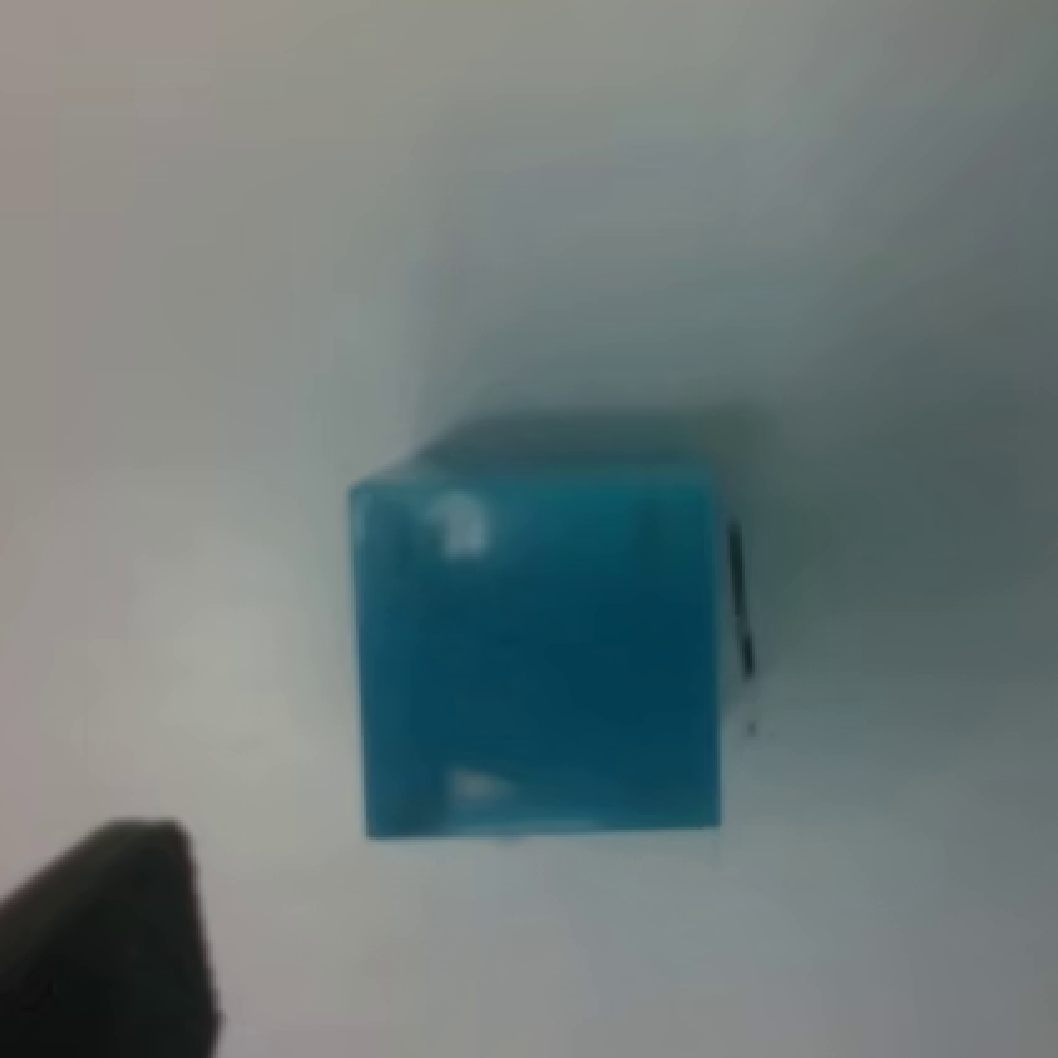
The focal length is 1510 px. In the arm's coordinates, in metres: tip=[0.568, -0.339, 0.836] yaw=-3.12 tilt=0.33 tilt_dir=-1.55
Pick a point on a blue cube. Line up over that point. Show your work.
Blue cube: at (540, 658)
Where the gripper would land: (735, 763)
Gap right in the picture ≈ -0.021 m
Gap up in the picture ≈ 0.011 m
Picture right, in the arm's axes = (cos(yaw), sin(yaw)) = (cos(-3.12), sin(-3.12)) = (-1.000, -0.022)
Picture up, in the arm's axes = (-sin(yaw), cos(yaw)) = (0.022, -1.000)
Move = gap right × picture right + gap up × picture up = -0.021 × (-1.000, -0.022) + 0.011 × (0.022, -1.000) = (0.021, -0.011) m
New position = tip + move = (0.568, -0.339) + (0.021, -0.011) = (0.589, -0.350) m
Distance to move = √(0.021² + (-0.011)²) = 0.024 m
Lined up before the move (within 0.02 m)? 0.024 ≥ 0.02, so no
